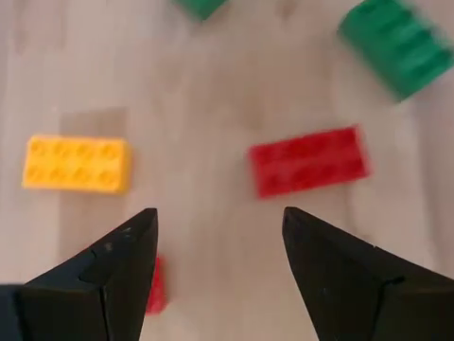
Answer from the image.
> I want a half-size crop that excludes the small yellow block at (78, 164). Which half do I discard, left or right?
Left.
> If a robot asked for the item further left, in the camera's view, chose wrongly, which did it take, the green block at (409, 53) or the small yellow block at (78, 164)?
The green block.
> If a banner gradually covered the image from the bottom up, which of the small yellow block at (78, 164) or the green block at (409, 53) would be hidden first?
The small yellow block.
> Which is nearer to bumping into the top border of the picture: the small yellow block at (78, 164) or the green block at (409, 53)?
The green block.
